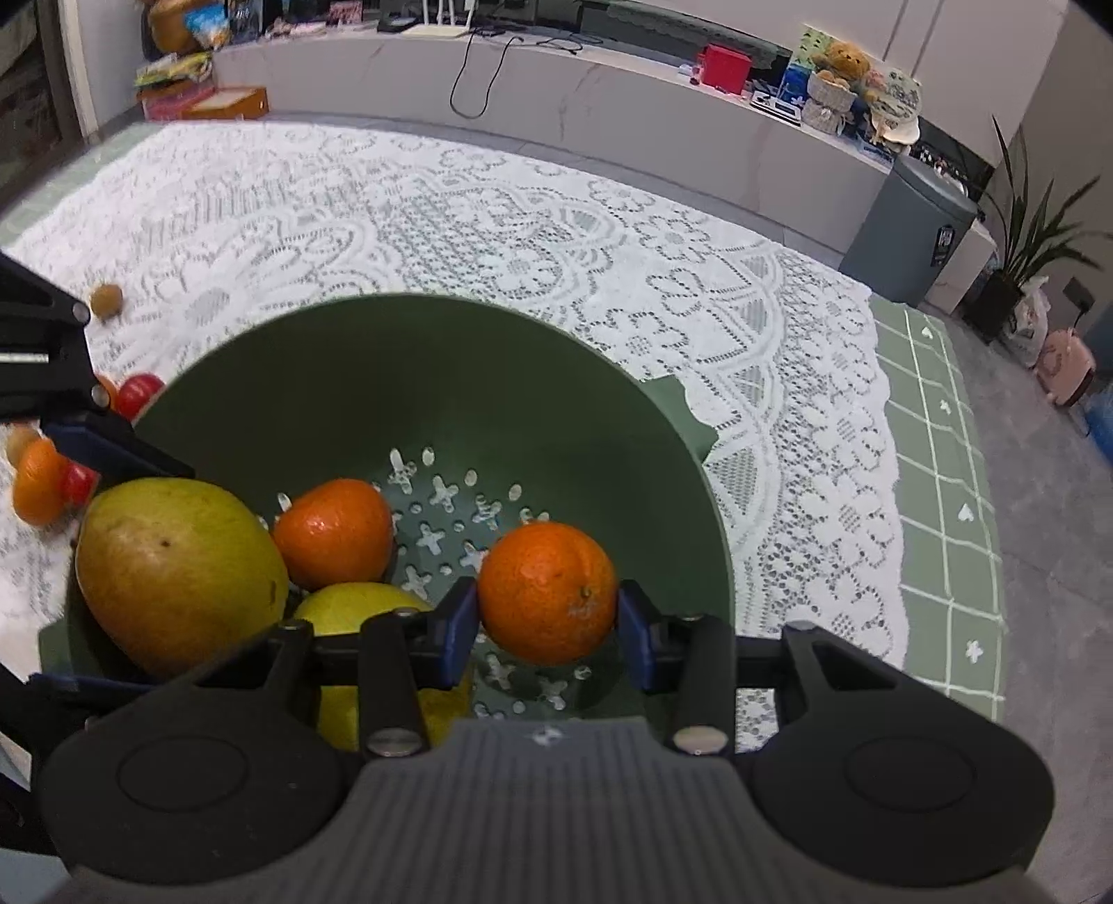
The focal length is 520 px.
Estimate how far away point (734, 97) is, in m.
1.089
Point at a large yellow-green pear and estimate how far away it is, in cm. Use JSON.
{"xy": [174, 571], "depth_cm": 10.3}
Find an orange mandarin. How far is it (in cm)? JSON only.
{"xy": [547, 592], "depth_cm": 13.2}
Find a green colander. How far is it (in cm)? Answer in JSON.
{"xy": [361, 375], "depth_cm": 19.3}
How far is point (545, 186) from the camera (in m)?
0.399
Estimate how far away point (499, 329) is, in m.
0.181
